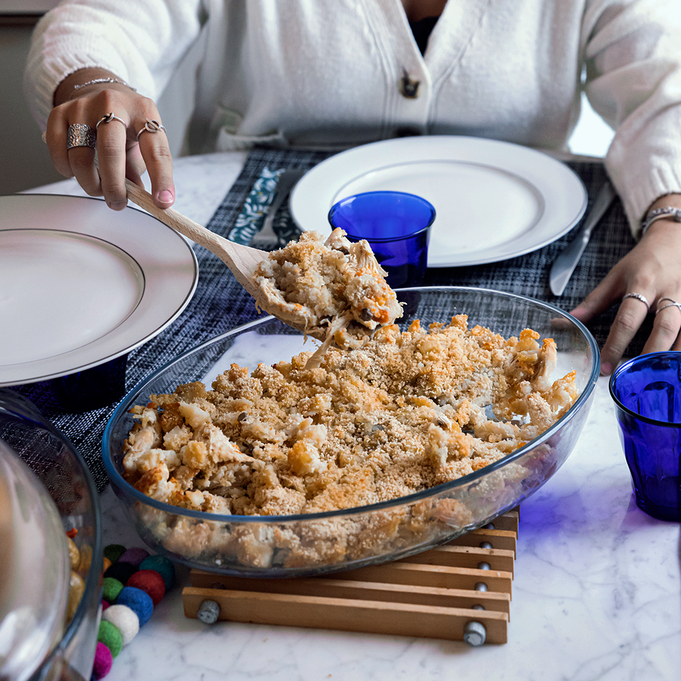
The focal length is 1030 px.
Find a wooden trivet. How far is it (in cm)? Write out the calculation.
Location: (383, 592)
Edges: (185, 608), (511, 581)
Size in pixels = sqrt((511 - 185)^2 + (608 - 581)^2) = 327 px
Actual size ≈ 20.3 cm
Depth = focal length * actual size / size in pixels = 1030 * 20.3 / 327 = 63.9 cm
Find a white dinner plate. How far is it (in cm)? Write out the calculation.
Location: (459, 193)
Edges: (302, 178), (584, 207)
Size in pixels = sqrt((584 - 302)^2 + (207 - 178)^2) = 283 px
Actual size ≈ 28.0 cm
Depth = focal length * actual size / size in pixels = 1030 * 28.0 / 283 = 101.9 cm
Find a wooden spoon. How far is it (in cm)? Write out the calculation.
Location: (205, 238)
Edges: (125, 185), (264, 308)
Size in pixels = sqrt((264 - 125)^2 + (308 - 185)^2) = 186 px
Actual size ≈ 13.5 cm
Depth = focal length * actual size / size in pixels = 1030 * 13.5 / 186 = 74.8 cm
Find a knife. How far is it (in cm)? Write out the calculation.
Location: (579, 241)
Edges: (552, 290), (611, 185)
Size in pixels = sqrt((611 - 552)^2 + (290 - 185)^2) = 120 px
Actual size ≈ 11.0 cm
Depth = focal length * actual size / size in pixels = 1030 * 11.0 / 120 = 94.4 cm
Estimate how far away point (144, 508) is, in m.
0.634
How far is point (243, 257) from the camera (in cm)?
75.1
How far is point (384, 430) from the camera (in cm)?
70.3
